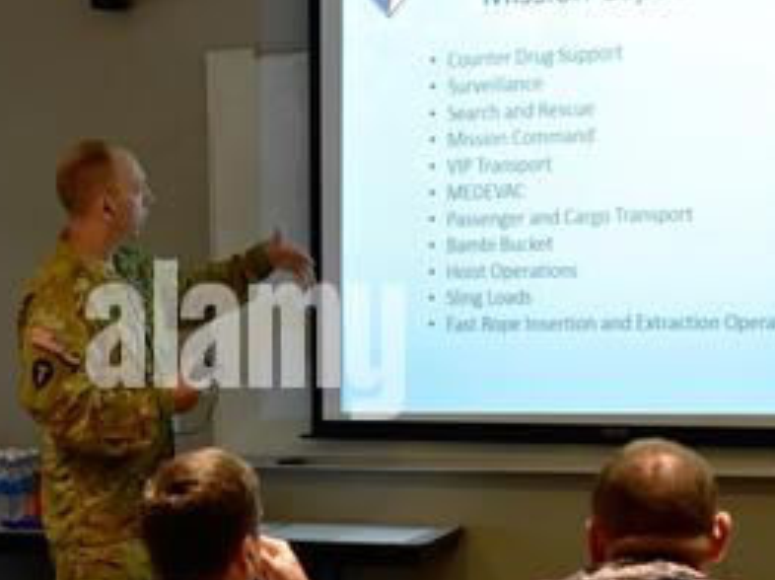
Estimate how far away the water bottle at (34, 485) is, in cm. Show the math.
Endpoints: (35, 451), (35, 524)
Real size ≈ 19.7 cm
Apparent size = 524 - 451 = 73 px
Focal length ≈ 1630 px
Distance = focal length × real size / apparent size = 1630 × 19.7 / 73 = 439.9 cm
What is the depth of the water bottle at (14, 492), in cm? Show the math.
Endpoints: (15, 448), (13, 525)
Real size ≈ 20.7 cm
Apparent size = √((15 - 13)² + (525 - 448)²) = 77 px
Distance = focal length × real size / apparent size = 1630 × 20.7 / 77 = 438.2 cm
